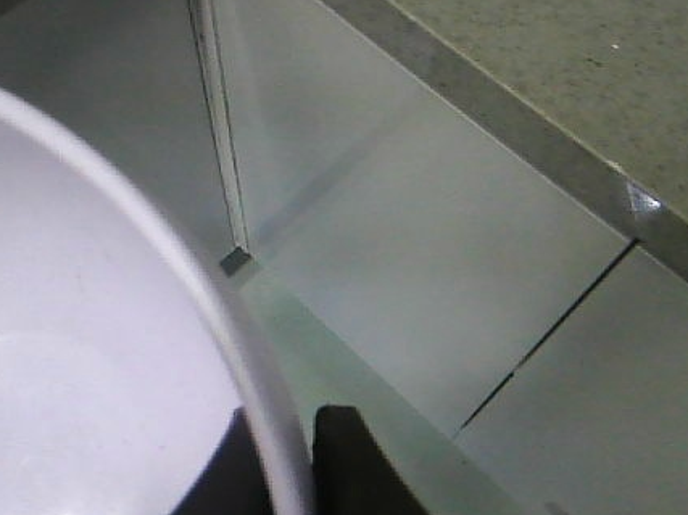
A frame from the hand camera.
[request] Please identify which of the point at (308, 454) and the point at (313, 263) is nearest the camera.
[reply] the point at (308, 454)
[request] What margin of depth does the point at (331, 372) have over the point at (535, 7)?
[reply] 73.7 centimeters
[request] For this image, determine the depth of the point at (389, 248).
[reply] 76.4 centimeters
[request] distance from the point at (313, 263) to the point at (129, 13)?
[reply] 41.3 centimeters
[request] Please tell me whether the point at (129, 13) or the point at (36, 129) is farther from the camera.
[reply] the point at (129, 13)
[request] Between the point at (308, 454) and the point at (36, 129), how far is it?
[reply] 5.2 centimeters
